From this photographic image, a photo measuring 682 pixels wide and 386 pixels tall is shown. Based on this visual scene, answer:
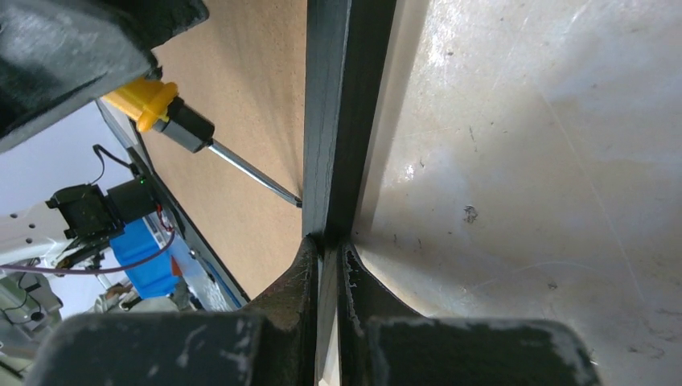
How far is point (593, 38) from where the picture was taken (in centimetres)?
5.6

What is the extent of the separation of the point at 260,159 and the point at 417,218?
0.323 feet

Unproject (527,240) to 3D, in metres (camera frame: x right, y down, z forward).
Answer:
(0.045, 0.011, 0.083)

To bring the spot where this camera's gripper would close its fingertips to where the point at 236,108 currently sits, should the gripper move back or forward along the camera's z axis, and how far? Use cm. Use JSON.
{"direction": "forward", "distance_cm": 2.9}

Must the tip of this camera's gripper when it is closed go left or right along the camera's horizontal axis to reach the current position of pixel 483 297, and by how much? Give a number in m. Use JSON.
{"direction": "right", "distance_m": 0.047}

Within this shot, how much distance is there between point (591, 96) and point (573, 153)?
1.1cm

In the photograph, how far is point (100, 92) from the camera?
92 millimetres

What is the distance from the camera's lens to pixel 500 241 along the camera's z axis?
0.090m

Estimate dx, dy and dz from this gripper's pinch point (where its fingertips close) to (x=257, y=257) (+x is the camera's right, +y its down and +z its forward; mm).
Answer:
(-60, 27, 116)

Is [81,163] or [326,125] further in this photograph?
[81,163]

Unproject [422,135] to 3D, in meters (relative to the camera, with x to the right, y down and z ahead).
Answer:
(0.022, -0.016, 0.094)

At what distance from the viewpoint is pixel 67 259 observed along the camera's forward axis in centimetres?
49.6

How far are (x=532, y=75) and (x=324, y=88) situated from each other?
5.1 cm

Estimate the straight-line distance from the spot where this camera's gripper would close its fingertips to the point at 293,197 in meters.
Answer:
0.029

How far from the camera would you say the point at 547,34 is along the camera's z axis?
0.200 ft

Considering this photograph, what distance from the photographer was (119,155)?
0.791 meters

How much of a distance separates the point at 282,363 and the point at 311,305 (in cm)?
3.0

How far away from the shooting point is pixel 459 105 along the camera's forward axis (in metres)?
0.081

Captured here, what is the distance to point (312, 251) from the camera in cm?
12.1

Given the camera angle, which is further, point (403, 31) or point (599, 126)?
point (403, 31)

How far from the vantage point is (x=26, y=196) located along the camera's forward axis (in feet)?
2.404

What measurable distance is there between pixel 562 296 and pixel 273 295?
7.0 centimetres

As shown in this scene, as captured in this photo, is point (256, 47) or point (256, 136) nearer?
point (256, 47)

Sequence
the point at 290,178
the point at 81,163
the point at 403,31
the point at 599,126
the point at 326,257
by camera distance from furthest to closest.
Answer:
the point at 81,163 > the point at 290,178 > the point at 326,257 > the point at 403,31 > the point at 599,126

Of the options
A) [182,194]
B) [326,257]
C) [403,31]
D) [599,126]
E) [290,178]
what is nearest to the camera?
[599,126]

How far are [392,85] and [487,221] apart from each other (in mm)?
44

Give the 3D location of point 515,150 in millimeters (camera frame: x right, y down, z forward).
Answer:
(38, -10, 75)
